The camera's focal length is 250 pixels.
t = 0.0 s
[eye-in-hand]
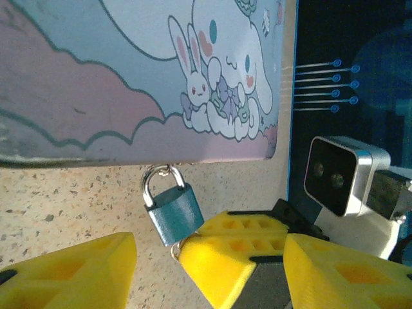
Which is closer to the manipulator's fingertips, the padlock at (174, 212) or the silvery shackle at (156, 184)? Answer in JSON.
{"answer": "padlock"}
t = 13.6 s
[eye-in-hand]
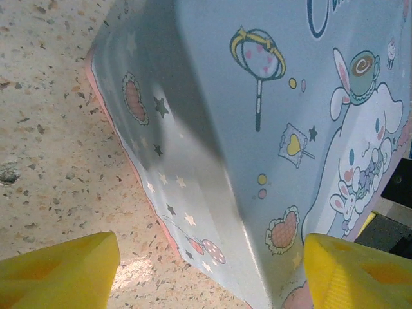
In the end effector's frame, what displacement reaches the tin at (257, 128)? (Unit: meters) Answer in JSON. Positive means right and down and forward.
{"right_m": 0.013, "down_m": -0.048, "forward_m": -0.003}
